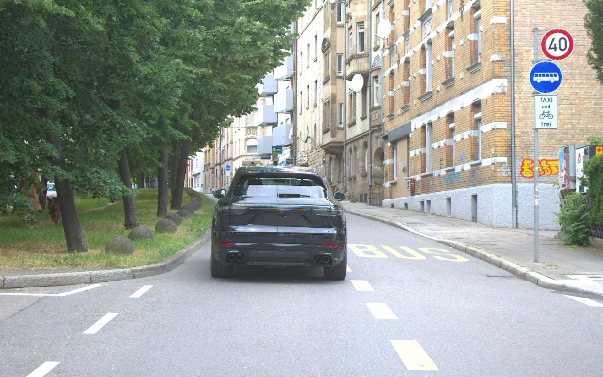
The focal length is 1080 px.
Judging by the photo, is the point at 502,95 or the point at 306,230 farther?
the point at 502,95

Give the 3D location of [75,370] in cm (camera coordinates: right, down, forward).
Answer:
(-173, 143, 830)

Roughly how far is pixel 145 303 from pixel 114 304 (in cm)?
36

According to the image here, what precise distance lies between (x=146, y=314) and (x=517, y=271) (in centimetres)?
943

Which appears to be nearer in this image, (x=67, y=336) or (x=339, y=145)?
(x=67, y=336)

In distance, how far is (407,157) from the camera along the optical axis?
164ft

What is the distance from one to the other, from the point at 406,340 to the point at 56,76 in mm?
8870

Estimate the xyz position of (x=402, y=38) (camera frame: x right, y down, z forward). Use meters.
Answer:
(4.97, -7.00, 51.82)

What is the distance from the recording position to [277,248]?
569 inches

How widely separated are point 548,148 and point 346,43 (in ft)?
111

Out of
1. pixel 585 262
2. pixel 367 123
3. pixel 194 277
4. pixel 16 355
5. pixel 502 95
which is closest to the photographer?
pixel 16 355

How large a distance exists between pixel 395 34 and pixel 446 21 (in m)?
8.70

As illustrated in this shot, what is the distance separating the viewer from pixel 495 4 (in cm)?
3435

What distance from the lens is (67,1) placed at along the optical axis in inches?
661

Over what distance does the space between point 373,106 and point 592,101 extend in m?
26.7

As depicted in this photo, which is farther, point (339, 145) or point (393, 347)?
point (339, 145)

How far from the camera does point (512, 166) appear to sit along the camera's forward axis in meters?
33.2

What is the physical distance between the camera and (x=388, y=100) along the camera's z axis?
54.6m

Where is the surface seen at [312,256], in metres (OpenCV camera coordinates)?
(0.18, 0.96, 14.45)

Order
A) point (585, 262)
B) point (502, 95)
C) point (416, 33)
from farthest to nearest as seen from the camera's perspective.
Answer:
point (416, 33) → point (502, 95) → point (585, 262)

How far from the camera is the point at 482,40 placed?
36215mm

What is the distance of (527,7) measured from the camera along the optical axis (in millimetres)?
33382

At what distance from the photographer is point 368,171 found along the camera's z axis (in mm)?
60731
